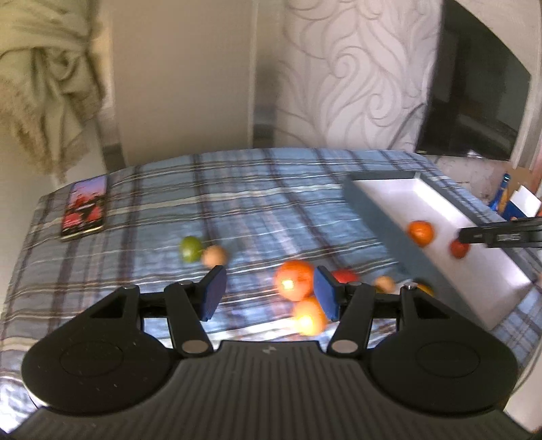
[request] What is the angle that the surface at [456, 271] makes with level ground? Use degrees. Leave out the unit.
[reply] 1
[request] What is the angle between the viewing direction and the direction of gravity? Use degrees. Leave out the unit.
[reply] 52
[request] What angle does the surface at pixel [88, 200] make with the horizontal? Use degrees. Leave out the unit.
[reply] 1
